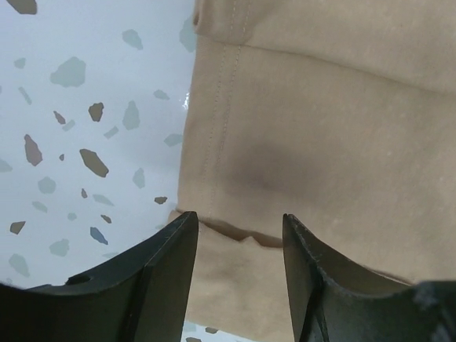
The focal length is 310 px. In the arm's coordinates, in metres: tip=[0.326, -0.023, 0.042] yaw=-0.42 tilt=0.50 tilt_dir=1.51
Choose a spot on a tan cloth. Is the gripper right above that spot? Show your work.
Tan cloth: pixel (346, 108)
Spot straight below the gripper: (251, 193)
Gap right in the image ≈ 0.047 m
Gap up in the image ≈ 0.051 m
Image right, in the arm's axes = (cos(yaw), sin(yaw)) = (cos(-0.42), sin(-0.42)) = (0.913, -0.408)
Image up, in the arm's axes = (-sin(yaw), cos(yaw)) = (0.408, 0.913)
Move = gap right * image right + gap up * image up = 0.047 * (0.913, -0.408) + 0.051 * (0.408, 0.913) = (0.064, 0.027) m
New position = tip + move = (0.326, -0.023) + (0.064, 0.027) = (0.390, 0.004) m
Length of the move = sqrt(0.064^2 + 0.027^2) = 0.069 m
Lined up (within 0.02 m)? 0.069 >= 0.02, so no
